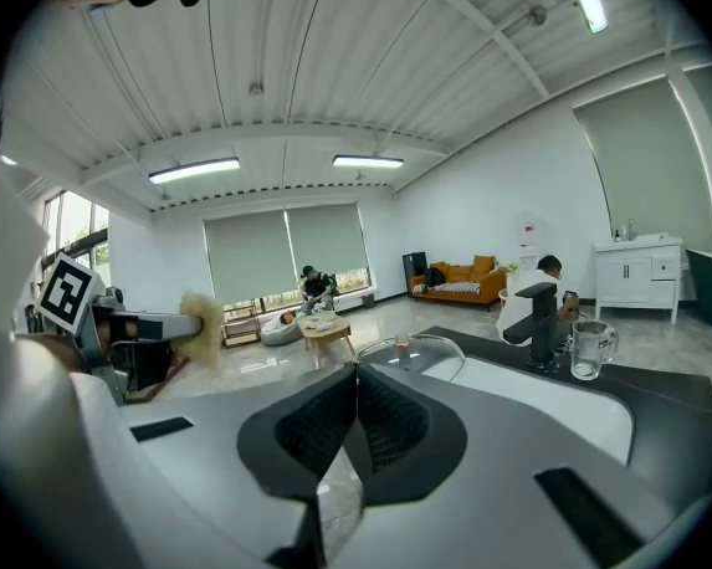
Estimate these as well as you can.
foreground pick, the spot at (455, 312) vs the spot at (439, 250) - the spot at (455, 312)
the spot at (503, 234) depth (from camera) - 8 ft
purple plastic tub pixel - not in this picture
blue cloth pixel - blue cloth not found
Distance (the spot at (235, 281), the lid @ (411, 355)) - 13 ft
